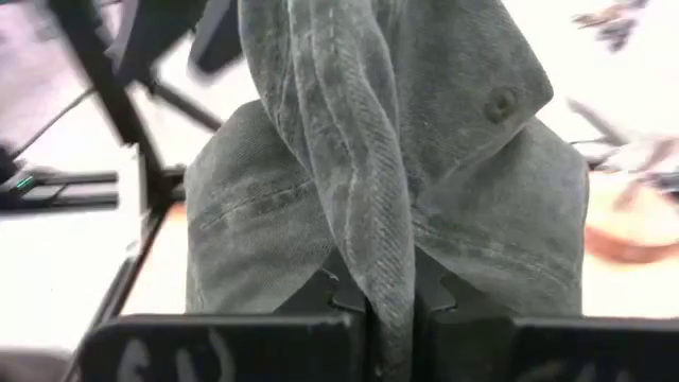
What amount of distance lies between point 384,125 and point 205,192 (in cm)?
7.9

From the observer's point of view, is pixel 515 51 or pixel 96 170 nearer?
pixel 515 51

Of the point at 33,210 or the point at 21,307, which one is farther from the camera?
the point at 33,210

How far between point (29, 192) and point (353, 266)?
70.6 centimetres

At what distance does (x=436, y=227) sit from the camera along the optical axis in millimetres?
116

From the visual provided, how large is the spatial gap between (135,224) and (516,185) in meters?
0.499

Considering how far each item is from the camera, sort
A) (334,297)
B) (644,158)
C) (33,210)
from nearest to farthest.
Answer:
(334,297)
(644,158)
(33,210)

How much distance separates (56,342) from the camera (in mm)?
382

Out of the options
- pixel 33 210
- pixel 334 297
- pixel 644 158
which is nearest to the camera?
pixel 334 297

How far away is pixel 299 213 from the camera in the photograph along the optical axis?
0.382 feet

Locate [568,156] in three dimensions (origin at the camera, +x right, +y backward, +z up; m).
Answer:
(0.093, -0.138, 0.014)

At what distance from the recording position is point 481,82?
0.115 meters

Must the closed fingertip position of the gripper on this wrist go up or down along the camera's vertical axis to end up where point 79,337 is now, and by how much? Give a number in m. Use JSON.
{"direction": "down", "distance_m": 0.148}

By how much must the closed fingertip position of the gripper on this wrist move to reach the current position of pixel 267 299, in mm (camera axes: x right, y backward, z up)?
(-34, -5, -18)

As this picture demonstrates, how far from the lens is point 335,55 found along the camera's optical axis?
0.085 meters

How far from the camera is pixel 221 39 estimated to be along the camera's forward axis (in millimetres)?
127

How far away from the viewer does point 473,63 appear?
11.5 cm

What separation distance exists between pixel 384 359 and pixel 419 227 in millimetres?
56

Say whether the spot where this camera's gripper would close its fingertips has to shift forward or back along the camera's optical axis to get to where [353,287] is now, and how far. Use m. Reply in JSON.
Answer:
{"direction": "back", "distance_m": 0.040}

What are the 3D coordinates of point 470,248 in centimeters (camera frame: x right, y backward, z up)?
(4.5, -11.6, -2.0)

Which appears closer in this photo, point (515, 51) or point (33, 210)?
point (515, 51)

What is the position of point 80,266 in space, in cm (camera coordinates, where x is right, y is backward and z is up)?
(-35.0, -46.0, -10.3)

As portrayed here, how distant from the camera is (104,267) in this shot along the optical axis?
1.495 ft

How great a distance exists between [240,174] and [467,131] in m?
0.081

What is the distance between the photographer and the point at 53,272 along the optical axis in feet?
1.493

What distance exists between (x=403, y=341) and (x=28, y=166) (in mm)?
730

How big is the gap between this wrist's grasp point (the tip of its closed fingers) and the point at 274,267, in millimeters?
34
